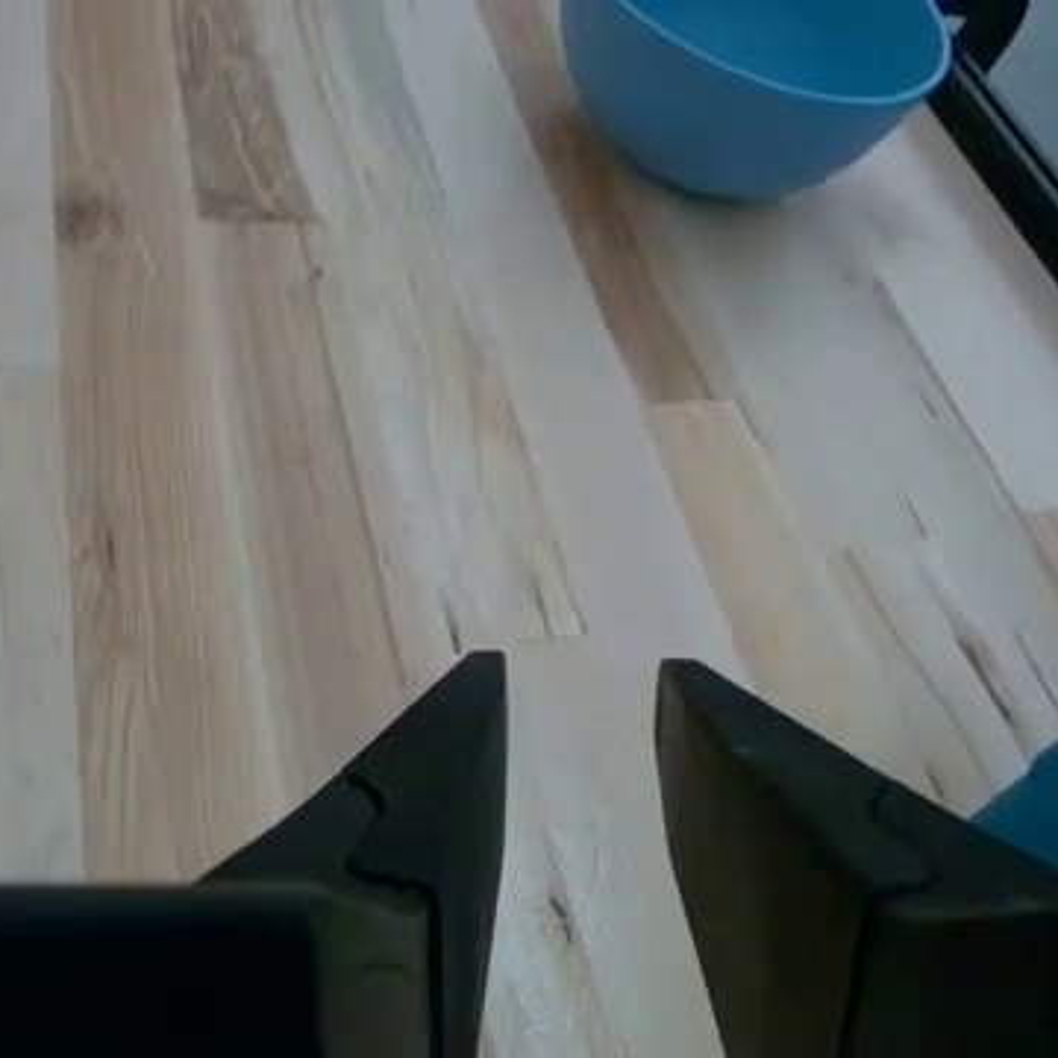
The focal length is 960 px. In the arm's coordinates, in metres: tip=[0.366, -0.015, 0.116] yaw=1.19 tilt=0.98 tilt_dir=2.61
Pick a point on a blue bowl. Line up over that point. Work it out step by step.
Blue bowl: at (742, 92)
Spot straight below the gripper: (411, 943)
Error right in the image: about 0.082 m
Error up in the image: about 0.252 m
Image right, in the arm's axes = (cos(yaw), sin(yaw)) = (cos(1.19), sin(1.19)) = (0.372, 0.928)
Image up, in the arm's axes = (-sin(yaw), cos(yaw)) = (-0.928, 0.372)
Move = error right * image right + error up * image up = 0.082 * (0.372, 0.928) + 0.252 * (-0.928, 0.372) = (-0.203, 0.170) m
Goal = tip + move = (0.366, -0.015) + (-0.203, 0.170) = (0.163, 0.155) m
Length of the move = sqrt((-0.203)^2 + 0.170^2) = 0.265 m
Lined up before the move (within 0.02 m)? 0.265 >= 0.02, so no
